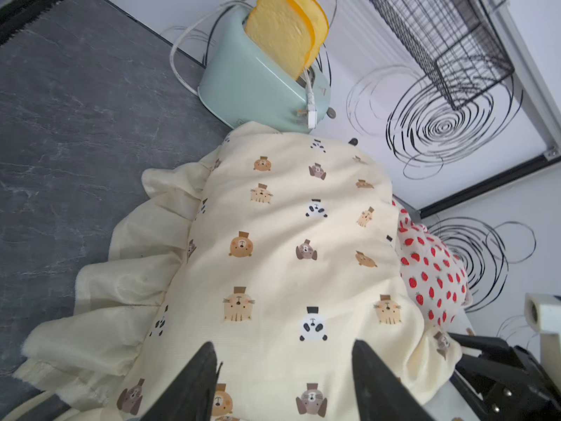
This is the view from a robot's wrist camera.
Input: what's the real distance the spot at (x=384, y=295) to the spot at (x=176, y=391)
(Unit: cm) Just the number.
Output: 24.1
Input: camera to the spot at (x=497, y=377) distance pls
(Unit: cm) Just the number.
Output: 22.9
Input: how far past the spot at (x=53, y=105) is the spot at (x=444, y=60), depth-wise
(Unit: cm) Just the number.
Output: 18.8
